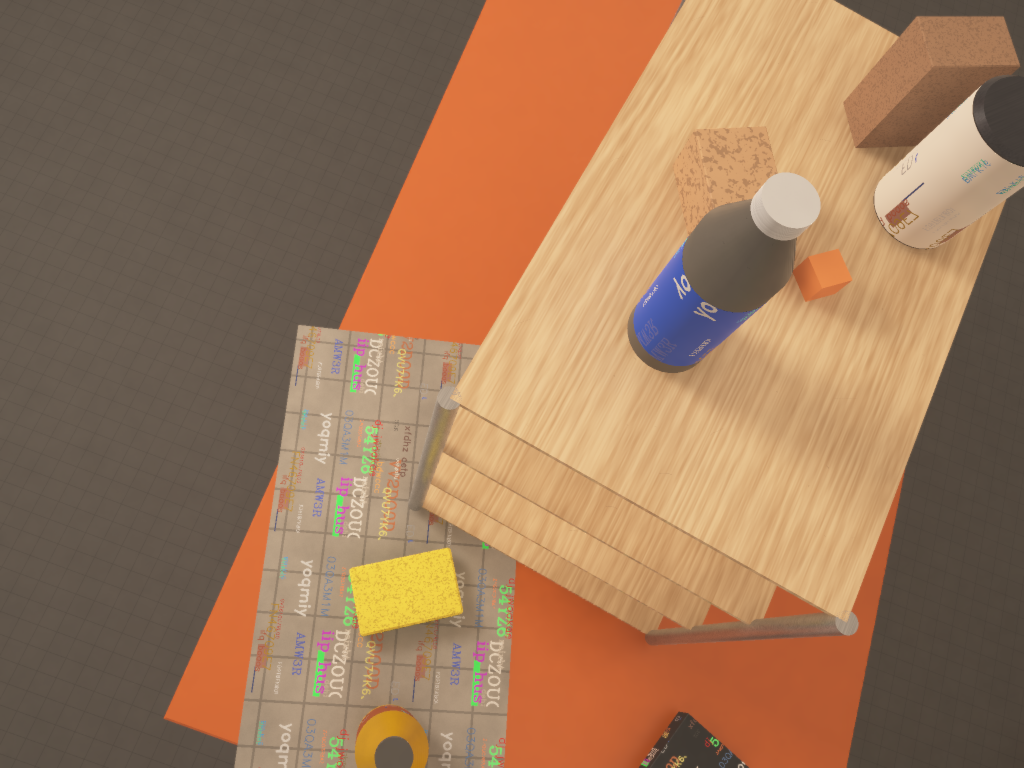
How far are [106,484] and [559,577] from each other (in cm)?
104.7

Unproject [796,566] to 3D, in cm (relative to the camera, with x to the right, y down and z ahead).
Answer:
(18.1, 11.6, 56.7)

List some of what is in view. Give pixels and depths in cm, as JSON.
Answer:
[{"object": "sponge", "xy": [405, 591], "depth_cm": 89.4}, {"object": "box", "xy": [721, 169], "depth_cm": 59.0}]

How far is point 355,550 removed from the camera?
92.1 centimetres

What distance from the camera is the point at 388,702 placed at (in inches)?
34.77

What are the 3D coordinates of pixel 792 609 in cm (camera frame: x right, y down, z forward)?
(30.7, 24.7, 97.6)

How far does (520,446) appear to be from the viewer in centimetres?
70.0

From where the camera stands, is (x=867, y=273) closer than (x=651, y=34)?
Yes

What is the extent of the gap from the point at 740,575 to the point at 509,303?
29.2 centimetres

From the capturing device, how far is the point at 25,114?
181.2cm

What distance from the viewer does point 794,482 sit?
584 millimetres

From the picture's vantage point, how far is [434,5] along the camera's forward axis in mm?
2046

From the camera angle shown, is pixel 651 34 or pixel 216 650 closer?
pixel 216 650

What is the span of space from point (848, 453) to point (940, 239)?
0.174m

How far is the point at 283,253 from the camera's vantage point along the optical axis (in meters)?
1.811

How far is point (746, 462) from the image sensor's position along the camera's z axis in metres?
0.583

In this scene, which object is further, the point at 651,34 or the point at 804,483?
the point at 651,34

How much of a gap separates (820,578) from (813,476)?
0.066 metres
